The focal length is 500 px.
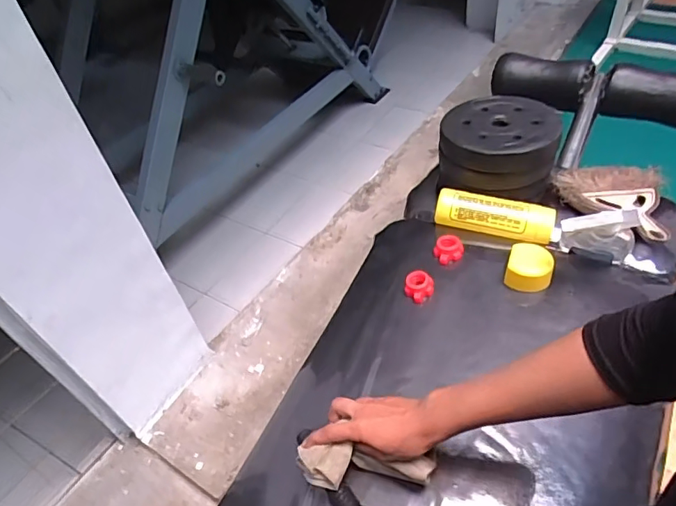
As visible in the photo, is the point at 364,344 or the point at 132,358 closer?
the point at 364,344

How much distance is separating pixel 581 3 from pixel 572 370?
2.576m

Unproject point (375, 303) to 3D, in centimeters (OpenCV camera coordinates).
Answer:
(5.4, 7.2, 71.0)

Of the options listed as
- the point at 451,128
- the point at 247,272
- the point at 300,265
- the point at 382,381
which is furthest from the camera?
the point at 247,272

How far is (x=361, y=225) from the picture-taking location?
1.729m

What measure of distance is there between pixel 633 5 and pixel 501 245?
198.6 cm

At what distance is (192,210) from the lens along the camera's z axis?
236.8 centimetres

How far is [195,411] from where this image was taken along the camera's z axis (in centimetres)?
127.3

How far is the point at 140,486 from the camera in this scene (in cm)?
119.5

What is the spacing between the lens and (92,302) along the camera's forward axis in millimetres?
1021

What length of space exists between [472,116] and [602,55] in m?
1.757

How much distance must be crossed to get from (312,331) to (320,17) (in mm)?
1399

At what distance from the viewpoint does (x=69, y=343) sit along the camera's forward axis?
39.63 inches

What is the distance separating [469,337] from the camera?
64.7 cm

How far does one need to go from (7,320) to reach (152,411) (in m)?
0.471

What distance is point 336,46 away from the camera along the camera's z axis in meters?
2.265

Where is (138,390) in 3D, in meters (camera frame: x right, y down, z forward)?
(-0.487, 0.336, 1.214)

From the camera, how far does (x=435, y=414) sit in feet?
1.546

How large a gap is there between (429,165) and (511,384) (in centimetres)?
159.2

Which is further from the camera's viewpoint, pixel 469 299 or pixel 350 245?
pixel 350 245

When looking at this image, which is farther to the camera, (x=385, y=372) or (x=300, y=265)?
(x=300, y=265)

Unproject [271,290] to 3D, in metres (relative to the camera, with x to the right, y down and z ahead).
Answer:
(-0.206, 0.117, 1.543)

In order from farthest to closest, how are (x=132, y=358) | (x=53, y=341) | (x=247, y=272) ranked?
(x=247, y=272)
(x=132, y=358)
(x=53, y=341)
